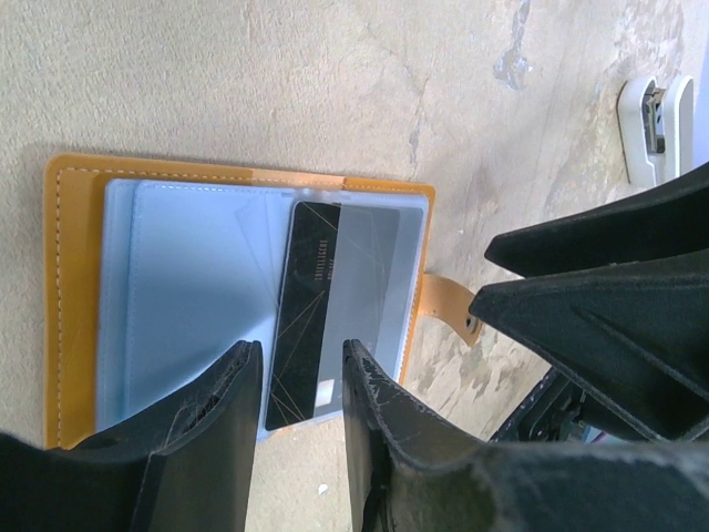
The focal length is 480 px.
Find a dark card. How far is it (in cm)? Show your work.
Position in the image: (314, 232)
Opposite edges: (287, 425), (317, 203)
Size in pixels = √((317 − 287)² + (425 − 203)²) = 224 px
True size ≈ 8.4 cm
Depth = focal length × true size ÷ size in pixels = 480 × 8.4 ÷ 224 = 18.0 cm
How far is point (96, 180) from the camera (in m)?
0.123
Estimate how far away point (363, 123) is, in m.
0.182
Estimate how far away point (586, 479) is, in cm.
3.1
